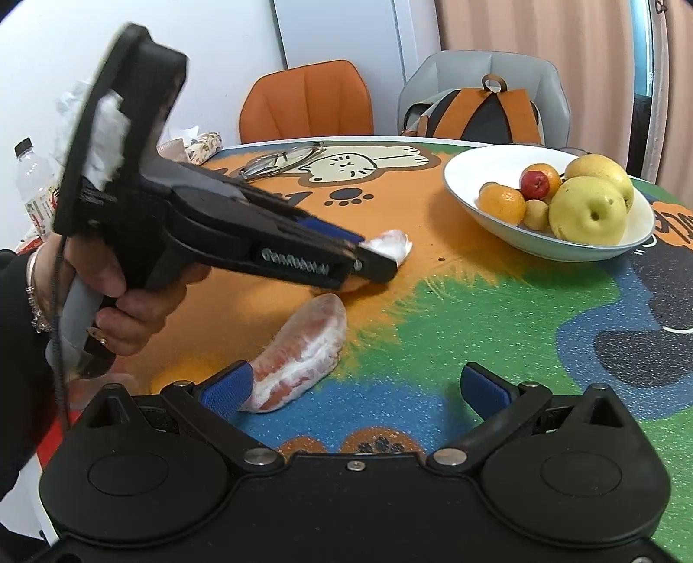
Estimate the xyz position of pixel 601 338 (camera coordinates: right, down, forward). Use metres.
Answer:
(0.153, 0.032, 0.157)

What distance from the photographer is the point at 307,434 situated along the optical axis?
149mm

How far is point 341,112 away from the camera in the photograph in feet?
3.209

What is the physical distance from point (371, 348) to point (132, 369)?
0.180 metres

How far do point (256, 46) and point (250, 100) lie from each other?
9.56 inches

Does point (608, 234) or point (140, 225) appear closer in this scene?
point (140, 225)

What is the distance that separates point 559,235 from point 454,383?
13.6 cm

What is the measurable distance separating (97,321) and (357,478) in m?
0.151

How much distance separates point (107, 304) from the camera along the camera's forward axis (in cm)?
13.0

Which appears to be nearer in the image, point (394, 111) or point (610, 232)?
point (610, 232)

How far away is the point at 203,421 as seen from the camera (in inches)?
2.60

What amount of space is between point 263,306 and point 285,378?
84mm

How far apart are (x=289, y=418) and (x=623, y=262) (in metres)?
0.276

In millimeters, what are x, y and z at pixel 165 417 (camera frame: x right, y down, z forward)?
(-52, 36, 72)

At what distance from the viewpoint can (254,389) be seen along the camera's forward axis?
0.155 metres

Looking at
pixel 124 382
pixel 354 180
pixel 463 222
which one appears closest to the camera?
pixel 124 382

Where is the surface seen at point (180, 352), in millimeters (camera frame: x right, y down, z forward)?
(-125, 48, 203)

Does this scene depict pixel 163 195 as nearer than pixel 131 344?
Yes

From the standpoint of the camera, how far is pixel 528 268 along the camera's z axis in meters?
0.216

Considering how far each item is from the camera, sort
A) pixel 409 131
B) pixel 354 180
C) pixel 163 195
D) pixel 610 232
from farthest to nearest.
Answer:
pixel 409 131
pixel 354 180
pixel 610 232
pixel 163 195

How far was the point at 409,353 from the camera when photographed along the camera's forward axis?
0.178 m

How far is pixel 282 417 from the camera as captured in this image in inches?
6.22

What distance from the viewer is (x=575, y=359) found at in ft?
0.495
